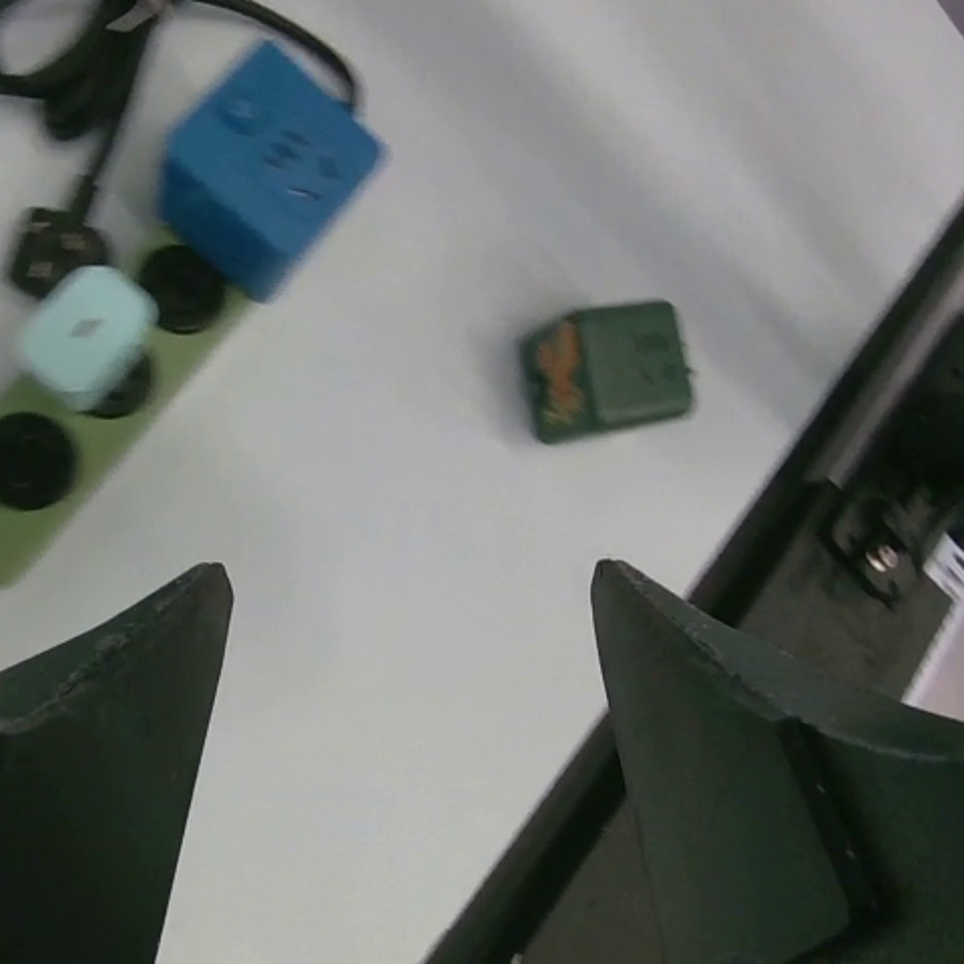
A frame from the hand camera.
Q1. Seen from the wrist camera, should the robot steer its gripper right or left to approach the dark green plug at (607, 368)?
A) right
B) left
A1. A)

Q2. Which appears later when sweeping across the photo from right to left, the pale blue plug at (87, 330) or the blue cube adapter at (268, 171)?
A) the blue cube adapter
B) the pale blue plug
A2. B)

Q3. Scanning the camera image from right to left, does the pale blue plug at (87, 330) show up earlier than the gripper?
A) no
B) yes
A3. A)

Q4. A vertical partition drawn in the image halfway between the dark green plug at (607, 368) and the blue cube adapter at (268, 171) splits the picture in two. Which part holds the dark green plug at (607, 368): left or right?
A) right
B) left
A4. A)

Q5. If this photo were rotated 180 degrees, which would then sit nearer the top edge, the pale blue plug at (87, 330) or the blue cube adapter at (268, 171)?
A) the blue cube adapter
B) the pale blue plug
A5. B)

